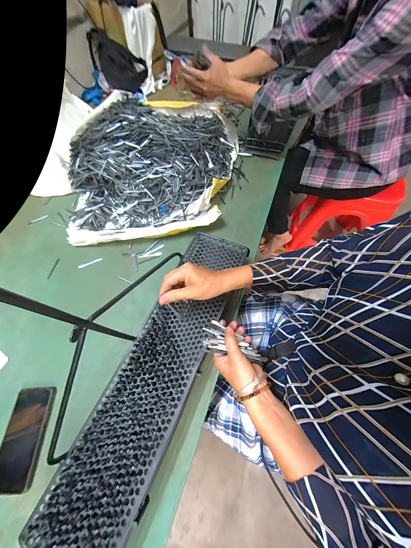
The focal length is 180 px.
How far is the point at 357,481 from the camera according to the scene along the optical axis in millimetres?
167

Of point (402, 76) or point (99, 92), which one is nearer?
point (402, 76)

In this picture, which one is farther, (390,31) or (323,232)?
(323,232)

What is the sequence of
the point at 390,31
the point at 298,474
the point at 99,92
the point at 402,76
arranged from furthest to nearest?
the point at 99,92 → the point at 402,76 → the point at 390,31 → the point at 298,474

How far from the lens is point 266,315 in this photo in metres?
0.471

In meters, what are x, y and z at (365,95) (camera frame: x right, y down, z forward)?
(0.455, -0.506, 0.512)

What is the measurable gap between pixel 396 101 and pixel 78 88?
1341mm

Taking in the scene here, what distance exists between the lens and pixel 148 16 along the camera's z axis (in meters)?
0.823

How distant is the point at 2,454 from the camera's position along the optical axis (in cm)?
34.0

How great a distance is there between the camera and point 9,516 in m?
0.319

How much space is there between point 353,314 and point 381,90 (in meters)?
0.679

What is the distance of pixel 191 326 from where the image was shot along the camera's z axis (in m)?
0.385

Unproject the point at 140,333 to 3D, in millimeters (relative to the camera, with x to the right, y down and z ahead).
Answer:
(-136, 125, 376)

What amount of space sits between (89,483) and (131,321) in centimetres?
26.6

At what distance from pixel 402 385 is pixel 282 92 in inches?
27.47

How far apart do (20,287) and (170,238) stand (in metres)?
0.424

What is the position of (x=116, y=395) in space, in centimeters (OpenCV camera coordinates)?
(-16.0, 22.0, 32.6)

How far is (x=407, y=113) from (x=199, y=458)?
1464 millimetres

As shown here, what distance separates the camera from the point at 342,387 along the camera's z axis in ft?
0.694

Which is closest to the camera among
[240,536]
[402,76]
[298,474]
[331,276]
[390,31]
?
[298,474]

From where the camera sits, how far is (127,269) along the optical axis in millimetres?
525

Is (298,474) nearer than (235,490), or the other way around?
(298,474)

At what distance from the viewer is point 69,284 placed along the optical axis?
0.501 metres
